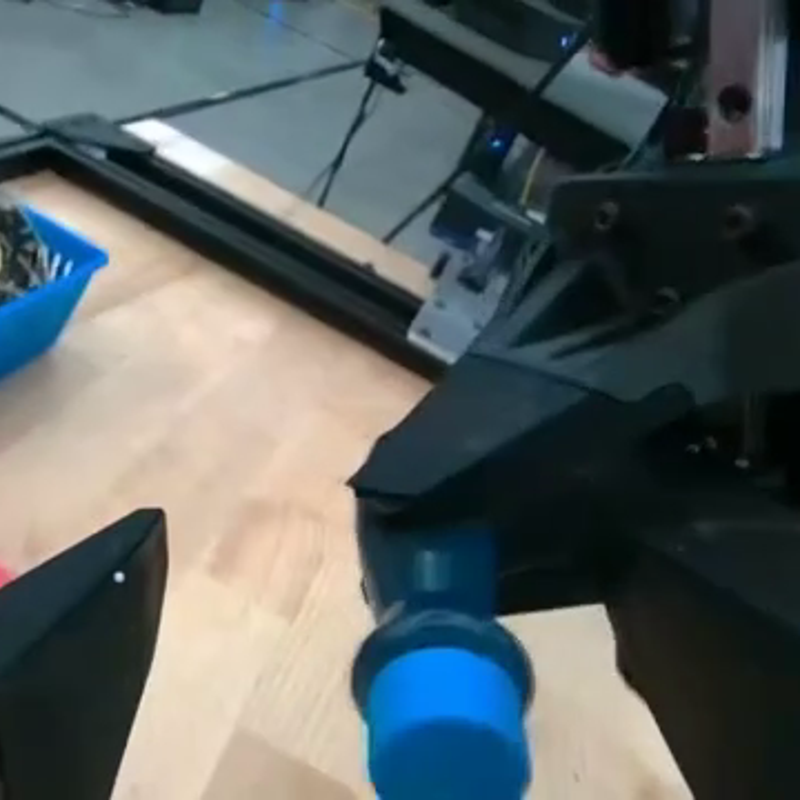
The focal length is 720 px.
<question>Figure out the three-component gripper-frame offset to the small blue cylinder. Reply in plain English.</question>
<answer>The arm brings its fingertips to the small blue cylinder by translating the gripper 0.5 cm right, 0.2 cm down and 3.4 cm back.</answer>
